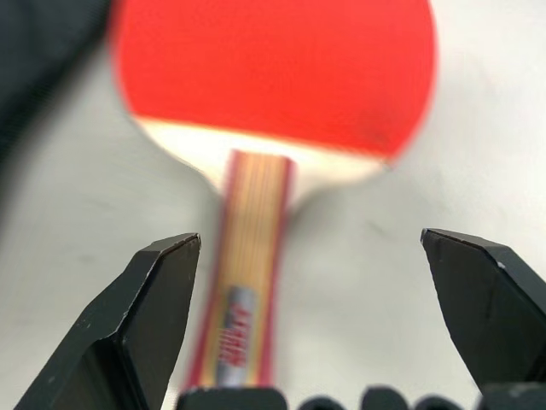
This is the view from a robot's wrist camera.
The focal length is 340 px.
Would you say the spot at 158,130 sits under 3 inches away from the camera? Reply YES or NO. NO
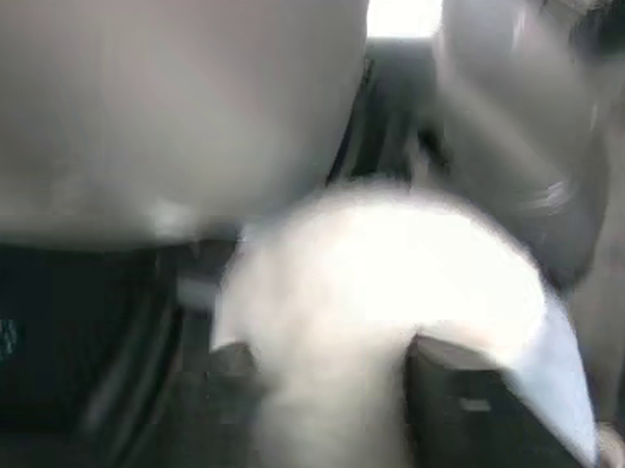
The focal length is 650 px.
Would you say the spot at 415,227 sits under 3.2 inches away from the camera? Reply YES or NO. NO
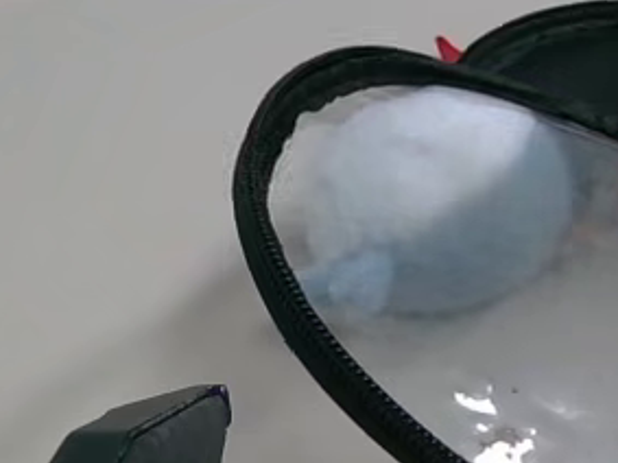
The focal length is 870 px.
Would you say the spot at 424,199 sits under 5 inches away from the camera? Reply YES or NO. NO
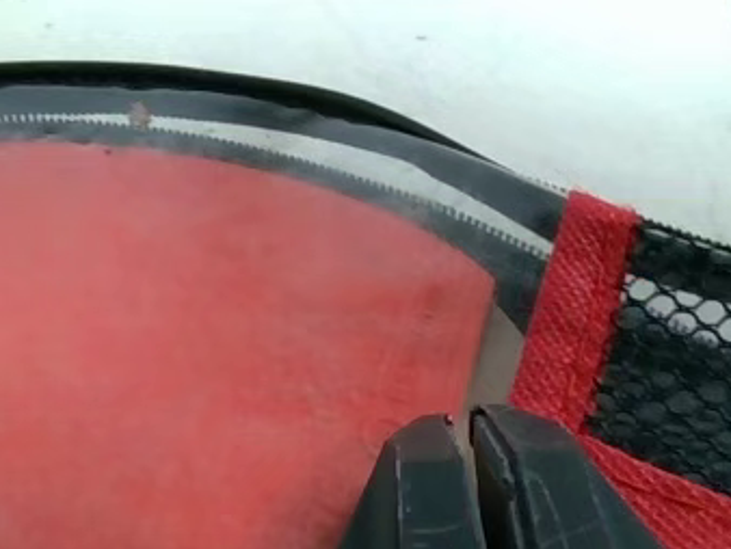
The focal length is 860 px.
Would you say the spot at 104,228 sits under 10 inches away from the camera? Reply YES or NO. YES
